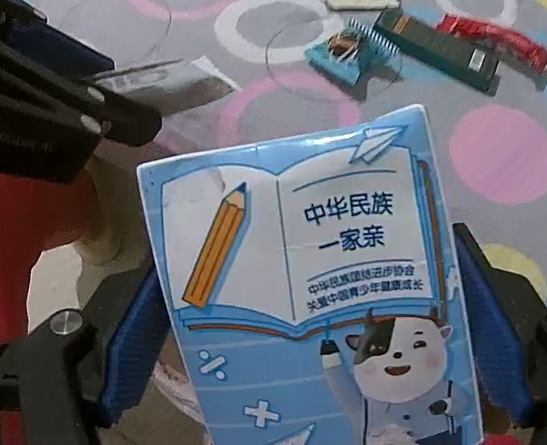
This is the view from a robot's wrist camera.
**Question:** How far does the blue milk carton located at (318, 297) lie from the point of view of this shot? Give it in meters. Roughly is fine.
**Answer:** Looking through the camera, the blue milk carton located at (318, 297) is about 0.09 meters away.

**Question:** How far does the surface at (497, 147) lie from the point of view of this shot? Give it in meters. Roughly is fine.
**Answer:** Looking through the camera, the surface at (497, 147) is about 0.34 meters away.

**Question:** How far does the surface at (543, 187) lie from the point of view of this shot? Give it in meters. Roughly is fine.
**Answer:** Looking through the camera, the surface at (543, 187) is about 0.33 meters away.

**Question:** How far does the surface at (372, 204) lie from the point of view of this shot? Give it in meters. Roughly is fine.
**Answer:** Looking through the camera, the surface at (372, 204) is about 0.09 meters away.

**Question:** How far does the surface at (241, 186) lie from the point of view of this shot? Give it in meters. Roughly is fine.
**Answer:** Looking through the camera, the surface at (241, 186) is about 0.09 meters away.

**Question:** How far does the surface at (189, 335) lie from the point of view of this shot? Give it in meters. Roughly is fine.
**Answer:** Looking through the camera, the surface at (189, 335) is about 0.09 meters away.

